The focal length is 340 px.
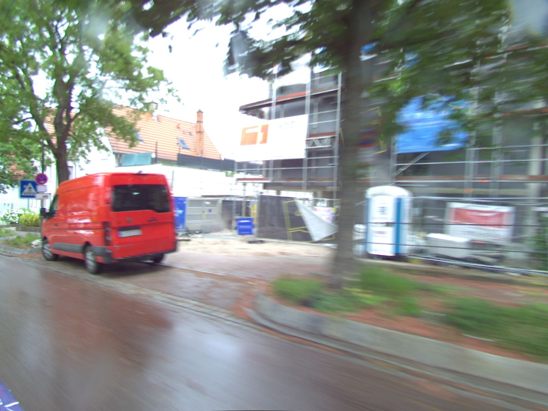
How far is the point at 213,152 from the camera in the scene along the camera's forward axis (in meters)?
33.9

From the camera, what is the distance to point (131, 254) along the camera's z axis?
789 centimetres

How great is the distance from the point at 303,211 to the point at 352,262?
433cm

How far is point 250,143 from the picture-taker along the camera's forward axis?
1821 cm

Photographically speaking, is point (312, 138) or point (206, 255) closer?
point (206, 255)

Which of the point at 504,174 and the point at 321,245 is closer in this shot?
the point at 504,174

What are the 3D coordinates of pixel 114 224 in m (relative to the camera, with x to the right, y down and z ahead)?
(-3.67, 0.44, 7.66)

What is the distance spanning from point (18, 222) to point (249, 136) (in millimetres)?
25882

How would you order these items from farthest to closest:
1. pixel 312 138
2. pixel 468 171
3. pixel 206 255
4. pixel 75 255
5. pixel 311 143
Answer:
pixel 311 143, pixel 312 138, pixel 468 171, pixel 206 255, pixel 75 255

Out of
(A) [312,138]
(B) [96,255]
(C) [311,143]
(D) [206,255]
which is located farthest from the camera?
(C) [311,143]

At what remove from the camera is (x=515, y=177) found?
1125 cm

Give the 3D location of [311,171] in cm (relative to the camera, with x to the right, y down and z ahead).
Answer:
(184, -164, 1716)

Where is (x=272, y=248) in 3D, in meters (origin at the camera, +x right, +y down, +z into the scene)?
(-0.06, 1.56, 12.69)

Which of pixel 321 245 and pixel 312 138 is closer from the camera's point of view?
pixel 321 245

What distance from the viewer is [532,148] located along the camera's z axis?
11.8m

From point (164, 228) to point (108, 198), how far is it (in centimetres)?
161

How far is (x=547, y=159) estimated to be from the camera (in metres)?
12.4

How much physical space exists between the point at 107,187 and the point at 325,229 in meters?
8.52

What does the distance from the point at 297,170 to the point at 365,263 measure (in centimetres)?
880

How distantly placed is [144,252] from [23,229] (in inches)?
888

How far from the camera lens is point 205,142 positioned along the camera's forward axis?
3421cm

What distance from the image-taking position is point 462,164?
1305 centimetres

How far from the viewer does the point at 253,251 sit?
11755 mm
